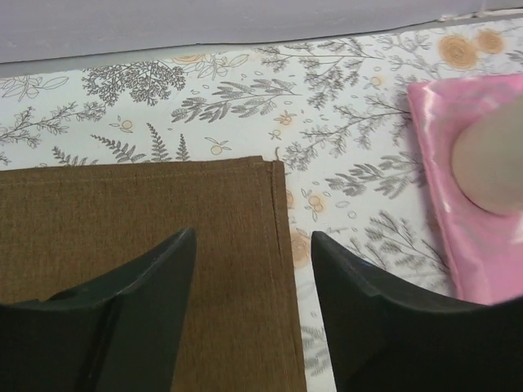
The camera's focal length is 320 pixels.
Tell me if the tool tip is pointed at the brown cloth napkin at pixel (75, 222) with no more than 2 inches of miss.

No

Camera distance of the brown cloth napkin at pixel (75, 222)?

9.0 inches

